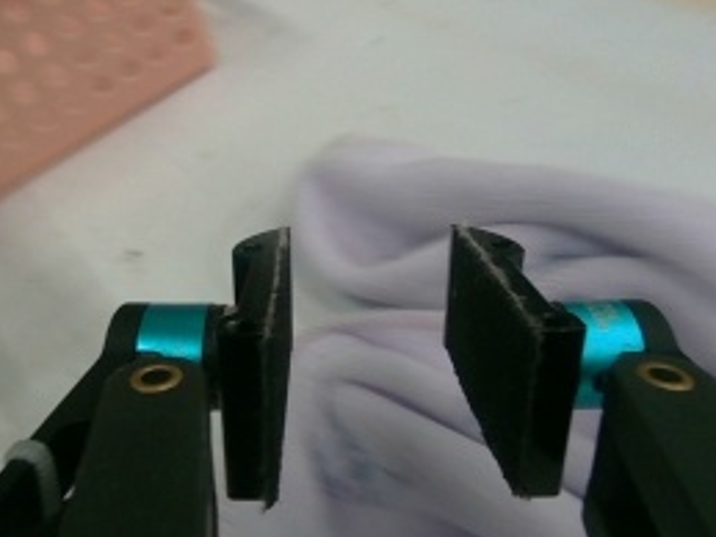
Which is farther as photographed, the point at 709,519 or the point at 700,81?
the point at 700,81

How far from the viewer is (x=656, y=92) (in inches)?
9.31

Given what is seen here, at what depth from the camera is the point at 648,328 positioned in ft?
0.262

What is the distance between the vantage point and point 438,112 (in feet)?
0.818

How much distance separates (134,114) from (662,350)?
0.264 meters

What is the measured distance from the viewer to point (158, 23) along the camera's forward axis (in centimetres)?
26.5

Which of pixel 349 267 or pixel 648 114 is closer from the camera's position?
pixel 349 267

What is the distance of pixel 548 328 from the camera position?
0.244 ft

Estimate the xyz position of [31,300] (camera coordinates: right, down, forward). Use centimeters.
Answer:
(-12.4, 1.2, 21.9)

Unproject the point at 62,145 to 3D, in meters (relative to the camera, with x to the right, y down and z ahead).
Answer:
(-0.136, -0.057, 0.265)

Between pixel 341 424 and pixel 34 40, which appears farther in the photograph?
pixel 34 40

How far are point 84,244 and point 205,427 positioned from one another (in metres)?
0.197

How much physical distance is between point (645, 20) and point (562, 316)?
0.792 feet

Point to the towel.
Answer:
[609,258]

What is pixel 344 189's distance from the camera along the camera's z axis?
19.8 centimetres

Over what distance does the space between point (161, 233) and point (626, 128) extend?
178 millimetres

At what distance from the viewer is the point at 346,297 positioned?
198 mm

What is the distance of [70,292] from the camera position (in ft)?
0.717
